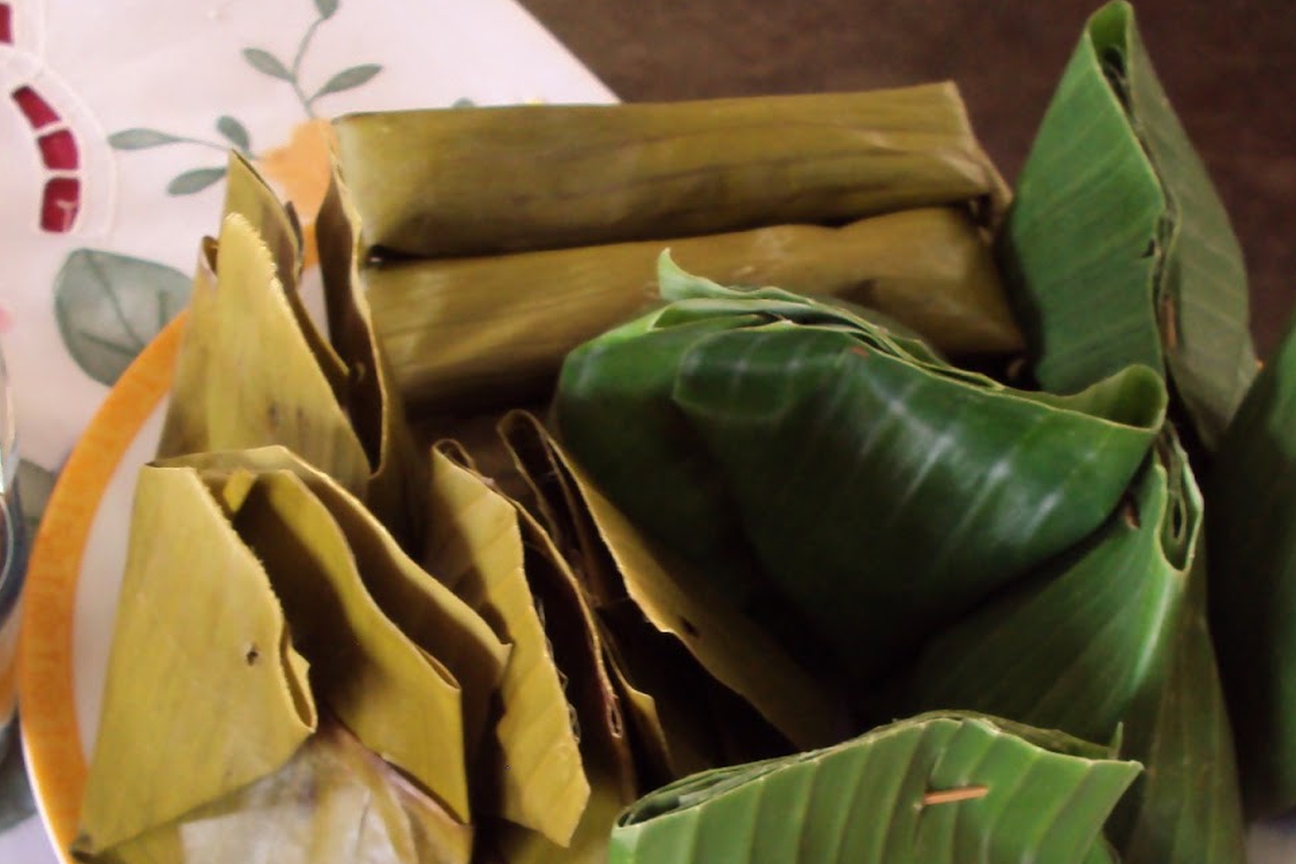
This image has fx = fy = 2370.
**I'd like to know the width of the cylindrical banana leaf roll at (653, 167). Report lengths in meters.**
0.033 meters.

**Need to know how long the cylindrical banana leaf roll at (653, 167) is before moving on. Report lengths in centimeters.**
15.4 centimeters.

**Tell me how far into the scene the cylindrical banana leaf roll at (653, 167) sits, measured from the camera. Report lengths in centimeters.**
57.4 centimeters.

